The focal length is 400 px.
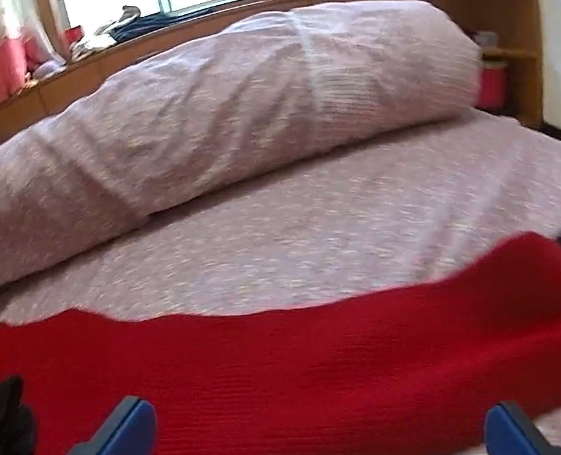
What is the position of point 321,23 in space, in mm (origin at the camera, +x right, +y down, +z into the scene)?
(56, -320, 559)

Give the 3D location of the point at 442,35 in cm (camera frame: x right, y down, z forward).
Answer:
(22.6, -29.3, 50.2)

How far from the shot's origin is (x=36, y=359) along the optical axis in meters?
0.279

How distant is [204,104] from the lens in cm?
44.5

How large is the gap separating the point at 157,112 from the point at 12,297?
28.8cm

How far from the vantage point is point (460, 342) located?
19.0 cm

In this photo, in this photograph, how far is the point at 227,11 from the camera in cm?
188.9

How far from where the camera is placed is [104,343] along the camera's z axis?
0.889ft

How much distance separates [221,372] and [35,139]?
38.4cm

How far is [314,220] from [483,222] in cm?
15.0

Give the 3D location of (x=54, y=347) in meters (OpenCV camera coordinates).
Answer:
(-0.194, 0.092, 0.286)

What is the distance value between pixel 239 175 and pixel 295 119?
0.301 feet

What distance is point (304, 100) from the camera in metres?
0.455

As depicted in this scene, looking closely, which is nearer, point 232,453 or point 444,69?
point 232,453

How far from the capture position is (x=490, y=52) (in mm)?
1500

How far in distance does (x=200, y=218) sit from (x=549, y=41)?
1.687m

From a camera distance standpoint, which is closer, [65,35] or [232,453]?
[232,453]

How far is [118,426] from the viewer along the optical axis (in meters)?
0.087

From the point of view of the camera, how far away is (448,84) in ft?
1.611

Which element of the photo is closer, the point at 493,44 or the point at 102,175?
the point at 102,175

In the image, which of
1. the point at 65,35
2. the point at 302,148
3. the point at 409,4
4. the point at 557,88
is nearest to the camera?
the point at 302,148

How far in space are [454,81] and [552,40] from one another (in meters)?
1.319

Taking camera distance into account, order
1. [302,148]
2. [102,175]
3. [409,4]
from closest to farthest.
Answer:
[102,175], [302,148], [409,4]
